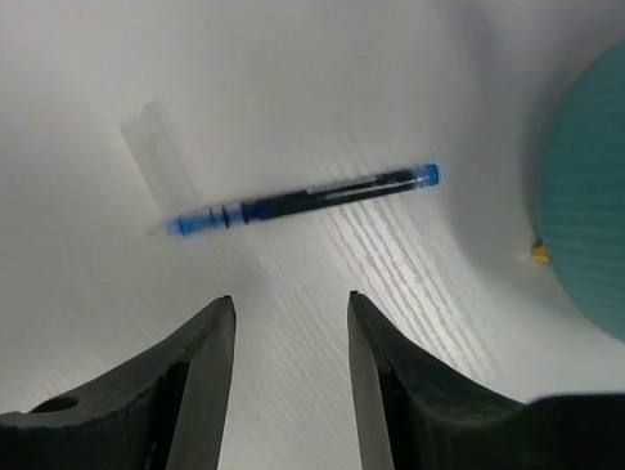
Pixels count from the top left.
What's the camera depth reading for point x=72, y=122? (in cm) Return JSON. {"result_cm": 19.4}
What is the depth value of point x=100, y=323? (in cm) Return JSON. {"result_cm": 20.0}
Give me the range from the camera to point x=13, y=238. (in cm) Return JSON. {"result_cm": 19.2}
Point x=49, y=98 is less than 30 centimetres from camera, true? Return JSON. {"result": true}
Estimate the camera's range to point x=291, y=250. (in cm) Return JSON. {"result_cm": 21.3}
